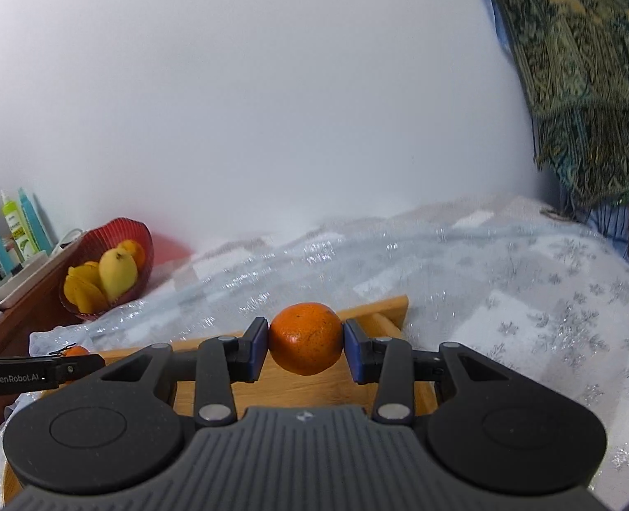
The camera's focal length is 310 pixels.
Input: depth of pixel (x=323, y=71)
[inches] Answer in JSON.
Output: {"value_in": 16.3}
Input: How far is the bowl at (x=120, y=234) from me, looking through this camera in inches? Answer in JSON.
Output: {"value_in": 20.2}
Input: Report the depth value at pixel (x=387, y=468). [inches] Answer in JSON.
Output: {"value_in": 1.6}
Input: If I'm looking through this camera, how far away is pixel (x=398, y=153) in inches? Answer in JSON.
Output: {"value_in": 18.5}
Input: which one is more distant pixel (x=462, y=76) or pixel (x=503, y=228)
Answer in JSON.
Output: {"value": "pixel (x=462, y=76)"}
